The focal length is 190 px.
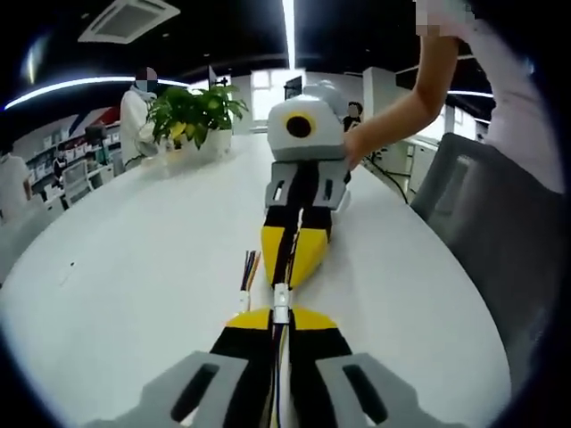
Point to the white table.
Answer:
(125, 267)

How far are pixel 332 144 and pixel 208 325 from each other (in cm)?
19.3

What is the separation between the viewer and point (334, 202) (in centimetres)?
15.5

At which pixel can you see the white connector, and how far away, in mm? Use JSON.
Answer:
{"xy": [280, 296], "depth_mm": 129}

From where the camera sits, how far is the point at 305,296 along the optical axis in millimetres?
153

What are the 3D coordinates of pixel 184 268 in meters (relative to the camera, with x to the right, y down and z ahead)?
(-0.109, 0.052, 0.179)

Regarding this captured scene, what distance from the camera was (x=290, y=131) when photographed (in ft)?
0.54

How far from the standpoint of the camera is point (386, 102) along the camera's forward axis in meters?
3.60

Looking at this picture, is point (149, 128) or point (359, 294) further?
point (149, 128)

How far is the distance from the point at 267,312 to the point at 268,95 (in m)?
5.74

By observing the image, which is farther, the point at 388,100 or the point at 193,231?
the point at 388,100

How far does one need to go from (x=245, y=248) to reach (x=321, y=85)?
0.671 feet

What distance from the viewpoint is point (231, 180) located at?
1.398ft

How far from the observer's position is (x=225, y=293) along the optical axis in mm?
155

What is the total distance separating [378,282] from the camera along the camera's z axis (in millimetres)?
160

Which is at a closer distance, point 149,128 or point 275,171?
point 275,171

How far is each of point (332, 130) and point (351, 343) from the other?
180 millimetres

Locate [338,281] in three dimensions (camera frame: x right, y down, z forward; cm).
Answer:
(5.1, 5.7, 16.6)

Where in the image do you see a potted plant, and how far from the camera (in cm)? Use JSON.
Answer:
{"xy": [192, 116], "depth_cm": 48.8}

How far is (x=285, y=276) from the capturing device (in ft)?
0.48
